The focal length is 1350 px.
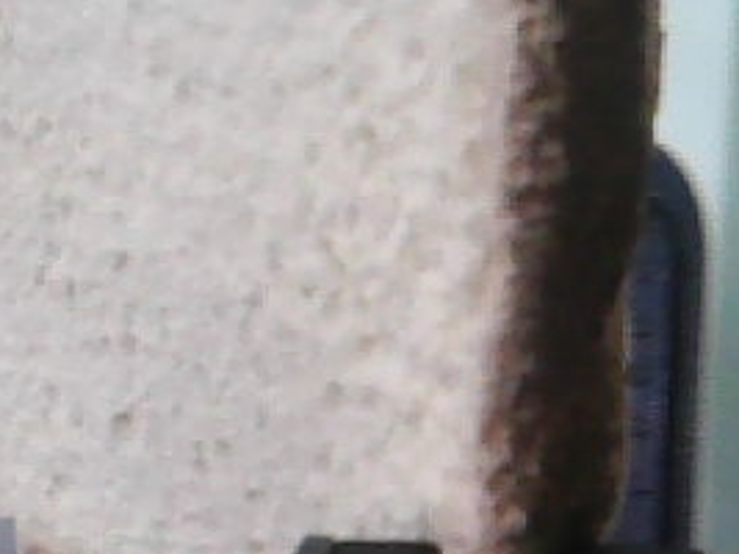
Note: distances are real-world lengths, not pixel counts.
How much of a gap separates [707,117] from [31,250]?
0.529ft

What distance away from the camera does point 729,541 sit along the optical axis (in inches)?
11.64

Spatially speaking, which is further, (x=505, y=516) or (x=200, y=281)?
(x=200, y=281)

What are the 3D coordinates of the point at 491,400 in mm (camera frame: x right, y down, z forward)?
(10, 10, 109)

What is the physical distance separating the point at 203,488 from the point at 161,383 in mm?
14

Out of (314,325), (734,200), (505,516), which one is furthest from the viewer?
(734,200)

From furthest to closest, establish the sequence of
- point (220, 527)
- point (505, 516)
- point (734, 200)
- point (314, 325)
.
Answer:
1. point (734, 200)
2. point (220, 527)
3. point (314, 325)
4. point (505, 516)

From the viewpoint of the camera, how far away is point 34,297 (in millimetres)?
187

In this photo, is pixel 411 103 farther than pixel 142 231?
No

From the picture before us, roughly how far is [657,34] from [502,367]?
3.0 cm

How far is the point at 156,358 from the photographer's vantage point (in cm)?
16.5

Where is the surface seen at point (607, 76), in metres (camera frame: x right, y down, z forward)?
(0.019, -0.016, 0.107)

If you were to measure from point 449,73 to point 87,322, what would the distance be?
0.257 feet

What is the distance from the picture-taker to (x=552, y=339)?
108 mm

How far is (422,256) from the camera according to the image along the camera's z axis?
0.390 ft

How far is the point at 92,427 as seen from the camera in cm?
18.1

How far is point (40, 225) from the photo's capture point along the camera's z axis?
0.182m

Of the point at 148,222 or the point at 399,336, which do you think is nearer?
the point at 399,336

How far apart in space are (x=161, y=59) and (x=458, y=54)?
0.166 ft

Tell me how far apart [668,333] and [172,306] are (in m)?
0.172

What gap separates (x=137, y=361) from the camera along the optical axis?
6.63 inches

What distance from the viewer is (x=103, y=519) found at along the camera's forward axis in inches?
7.10

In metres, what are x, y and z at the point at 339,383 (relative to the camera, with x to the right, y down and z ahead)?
(-0.003, 0.010, 0.133)
